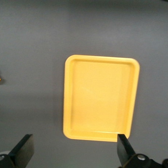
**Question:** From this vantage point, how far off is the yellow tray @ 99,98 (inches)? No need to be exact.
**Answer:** 22 in, roughly.

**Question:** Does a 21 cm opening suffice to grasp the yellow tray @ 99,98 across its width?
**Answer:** No.

